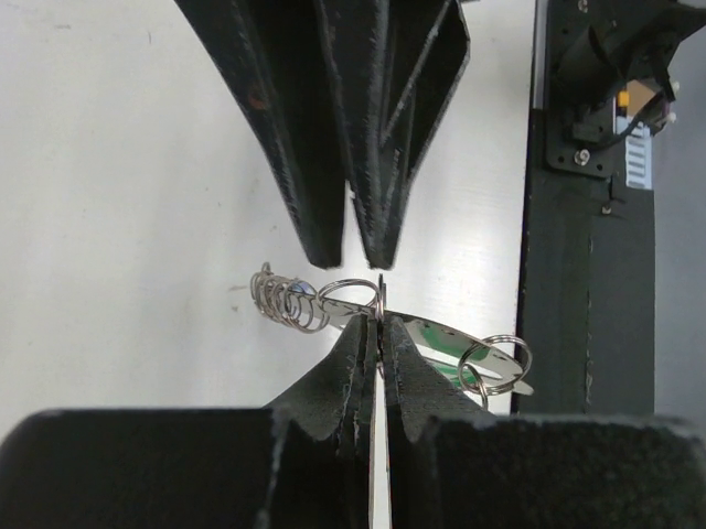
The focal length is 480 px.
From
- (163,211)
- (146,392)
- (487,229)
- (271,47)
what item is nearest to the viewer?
(271,47)

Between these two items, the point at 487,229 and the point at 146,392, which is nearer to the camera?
the point at 146,392

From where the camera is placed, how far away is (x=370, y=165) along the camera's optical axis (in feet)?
0.41

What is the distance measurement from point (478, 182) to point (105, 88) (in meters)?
0.33

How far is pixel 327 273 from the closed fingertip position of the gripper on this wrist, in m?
0.25

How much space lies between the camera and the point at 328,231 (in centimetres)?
14.2

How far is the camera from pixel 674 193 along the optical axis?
0.45 meters

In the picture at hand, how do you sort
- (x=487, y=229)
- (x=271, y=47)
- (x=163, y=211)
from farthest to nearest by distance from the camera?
(x=487, y=229) → (x=163, y=211) → (x=271, y=47)

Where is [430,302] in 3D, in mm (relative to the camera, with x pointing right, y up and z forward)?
(66, -32, 400)

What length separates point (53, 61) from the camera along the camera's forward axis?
407 mm

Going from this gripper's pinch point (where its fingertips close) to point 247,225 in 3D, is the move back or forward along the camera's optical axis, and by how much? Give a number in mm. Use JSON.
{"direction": "forward", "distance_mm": 248}

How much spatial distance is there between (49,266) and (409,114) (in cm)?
34.1

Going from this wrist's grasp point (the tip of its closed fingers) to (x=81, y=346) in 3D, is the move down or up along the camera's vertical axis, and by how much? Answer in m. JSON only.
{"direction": "down", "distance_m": 0.041}

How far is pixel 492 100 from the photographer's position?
0.44m

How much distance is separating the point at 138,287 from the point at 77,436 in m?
0.37

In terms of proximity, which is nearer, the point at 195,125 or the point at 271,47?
the point at 271,47

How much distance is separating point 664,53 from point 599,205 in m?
0.14

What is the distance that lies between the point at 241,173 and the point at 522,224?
24.9 centimetres

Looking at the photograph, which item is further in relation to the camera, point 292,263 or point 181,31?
point 181,31

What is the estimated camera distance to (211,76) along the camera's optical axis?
0.42 m

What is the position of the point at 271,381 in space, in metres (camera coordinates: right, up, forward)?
(-0.062, -0.091, 0.375)

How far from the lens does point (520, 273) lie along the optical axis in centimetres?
42.0

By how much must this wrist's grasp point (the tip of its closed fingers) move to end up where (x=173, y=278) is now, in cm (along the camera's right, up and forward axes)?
(-14.8, 0.9, 23.4)

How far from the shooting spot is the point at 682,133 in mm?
464

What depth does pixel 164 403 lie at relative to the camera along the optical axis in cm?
36.4

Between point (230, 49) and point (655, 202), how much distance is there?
45.8 cm

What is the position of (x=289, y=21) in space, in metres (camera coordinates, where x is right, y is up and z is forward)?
(-0.015, 0.059, 0.118)
